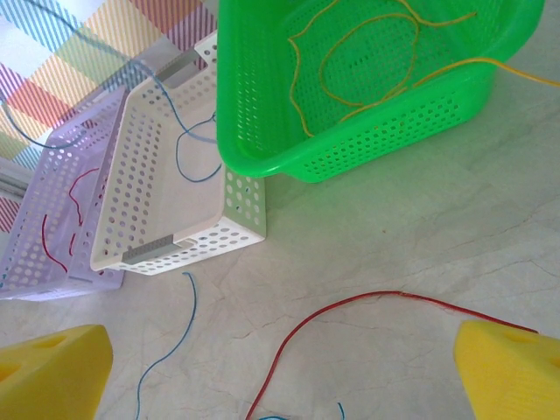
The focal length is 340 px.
camera range to point <530, 179>: 25.7 cm.
point <513, 15> depth value: 21.1 cm.
sensor-to-point <386, 346> distance: 26.9 cm.
